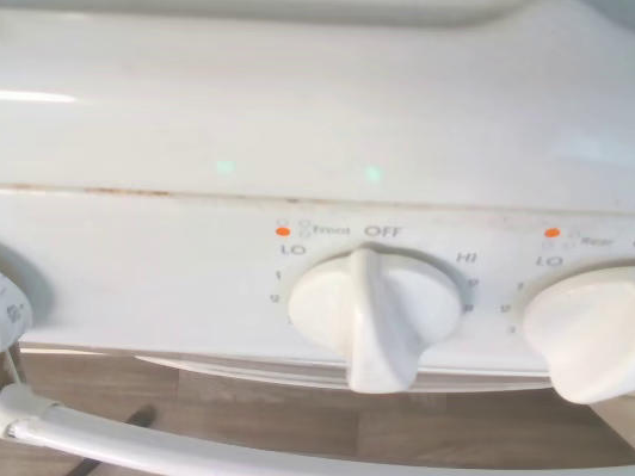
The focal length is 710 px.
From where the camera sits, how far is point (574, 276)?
198 millimetres

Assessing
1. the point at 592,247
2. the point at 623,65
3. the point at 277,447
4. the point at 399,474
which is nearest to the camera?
the point at 623,65

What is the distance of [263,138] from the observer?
6.49 inches

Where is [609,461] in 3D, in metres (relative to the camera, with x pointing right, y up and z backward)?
(0.440, -0.337, -1.074)

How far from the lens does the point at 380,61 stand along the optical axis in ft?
0.522

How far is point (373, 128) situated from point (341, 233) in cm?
3.7

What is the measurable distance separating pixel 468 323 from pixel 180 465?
13.5 centimetres

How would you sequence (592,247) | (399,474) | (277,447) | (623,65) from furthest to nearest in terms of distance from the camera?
(277,447) → (399,474) → (592,247) → (623,65)

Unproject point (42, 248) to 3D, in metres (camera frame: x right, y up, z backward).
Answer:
(-0.077, -0.003, -0.202)

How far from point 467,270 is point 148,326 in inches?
4.16

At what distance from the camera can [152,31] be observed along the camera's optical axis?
0.161m

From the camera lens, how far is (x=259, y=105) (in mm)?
160

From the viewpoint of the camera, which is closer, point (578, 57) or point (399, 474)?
point (578, 57)

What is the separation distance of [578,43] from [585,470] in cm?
20.2

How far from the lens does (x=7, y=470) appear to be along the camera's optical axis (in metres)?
1.070

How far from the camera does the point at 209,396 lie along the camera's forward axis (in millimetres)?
1085

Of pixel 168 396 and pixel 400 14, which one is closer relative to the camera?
pixel 400 14

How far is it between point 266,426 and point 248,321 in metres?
0.887

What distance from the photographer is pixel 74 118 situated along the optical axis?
0.538ft

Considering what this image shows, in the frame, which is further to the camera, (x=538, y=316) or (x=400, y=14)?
(x=538, y=316)

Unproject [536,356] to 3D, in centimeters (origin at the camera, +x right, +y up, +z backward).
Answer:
(7.3, -3.9, -23.8)

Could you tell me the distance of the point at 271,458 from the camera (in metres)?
0.290

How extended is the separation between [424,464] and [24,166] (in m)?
0.986
